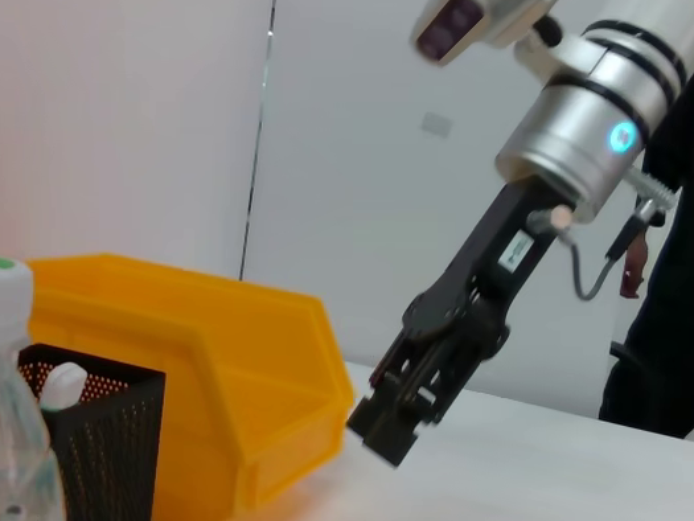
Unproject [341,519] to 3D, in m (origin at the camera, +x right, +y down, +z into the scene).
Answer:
(-0.003, 0.155, 0.487)

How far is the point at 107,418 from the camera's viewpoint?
0.319 metres

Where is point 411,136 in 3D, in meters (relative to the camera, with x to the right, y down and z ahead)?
(0.068, -0.130, 0.843)

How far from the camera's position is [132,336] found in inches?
16.65

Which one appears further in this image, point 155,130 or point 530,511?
point 155,130

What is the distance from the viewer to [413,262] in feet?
2.792

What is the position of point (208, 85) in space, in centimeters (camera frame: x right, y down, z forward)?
(-13.6, -17.2, 78.9)

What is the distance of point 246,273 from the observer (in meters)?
0.915

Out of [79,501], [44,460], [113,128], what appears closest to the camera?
[44,460]

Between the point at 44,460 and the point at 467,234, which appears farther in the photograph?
the point at 467,234

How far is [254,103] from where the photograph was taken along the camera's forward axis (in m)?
0.882

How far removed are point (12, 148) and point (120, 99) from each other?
0.124m

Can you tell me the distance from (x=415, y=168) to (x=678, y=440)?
362 millimetres

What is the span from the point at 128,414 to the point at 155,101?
0.443 metres

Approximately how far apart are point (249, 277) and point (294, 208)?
9.6 centimetres

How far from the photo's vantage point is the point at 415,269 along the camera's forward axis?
33.50 inches

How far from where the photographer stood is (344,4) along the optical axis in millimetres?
858

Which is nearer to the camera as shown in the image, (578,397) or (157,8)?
(157,8)

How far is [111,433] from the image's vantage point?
12.71 inches

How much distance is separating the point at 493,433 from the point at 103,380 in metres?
0.406

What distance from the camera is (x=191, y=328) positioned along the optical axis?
404 mm

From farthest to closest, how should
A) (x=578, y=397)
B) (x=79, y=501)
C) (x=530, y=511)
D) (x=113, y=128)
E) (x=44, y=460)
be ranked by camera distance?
(x=578, y=397)
(x=113, y=128)
(x=530, y=511)
(x=79, y=501)
(x=44, y=460)

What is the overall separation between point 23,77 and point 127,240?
18.4cm
